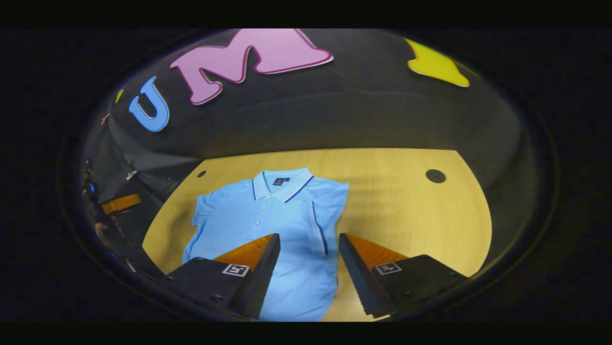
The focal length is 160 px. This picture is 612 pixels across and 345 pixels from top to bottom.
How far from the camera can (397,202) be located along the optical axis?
0.902 feet

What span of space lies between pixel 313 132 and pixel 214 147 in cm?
40.8

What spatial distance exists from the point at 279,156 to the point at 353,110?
287mm

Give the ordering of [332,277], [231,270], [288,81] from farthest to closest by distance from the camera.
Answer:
[288,81] > [332,277] > [231,270]

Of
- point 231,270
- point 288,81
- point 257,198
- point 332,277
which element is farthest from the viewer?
point 257,198

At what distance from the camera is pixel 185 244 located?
30.0cm

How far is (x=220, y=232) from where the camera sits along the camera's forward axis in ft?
1.070

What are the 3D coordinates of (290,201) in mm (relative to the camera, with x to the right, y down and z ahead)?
(-38, 67, 346)

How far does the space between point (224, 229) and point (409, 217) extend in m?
0.428

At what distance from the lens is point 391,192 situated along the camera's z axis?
29.8 centimetres

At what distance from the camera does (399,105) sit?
27.3cm

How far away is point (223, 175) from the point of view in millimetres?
506

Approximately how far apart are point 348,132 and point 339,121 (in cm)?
4.8

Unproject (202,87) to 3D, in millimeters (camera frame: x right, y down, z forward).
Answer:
(-278, -267, 270)

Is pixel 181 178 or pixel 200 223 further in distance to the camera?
pixel 181 178

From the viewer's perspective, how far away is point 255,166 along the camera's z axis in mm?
492

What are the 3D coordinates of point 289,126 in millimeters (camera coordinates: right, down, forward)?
(-50, -157, 406)

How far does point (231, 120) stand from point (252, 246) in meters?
0.424

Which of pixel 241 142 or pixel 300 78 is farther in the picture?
pixel 241 142

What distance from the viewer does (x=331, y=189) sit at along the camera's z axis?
34.4 cm

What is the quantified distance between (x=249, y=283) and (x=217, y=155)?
0.652 metres

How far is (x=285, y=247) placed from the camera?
10.54 inches

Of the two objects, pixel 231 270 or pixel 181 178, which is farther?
pixel 181 178
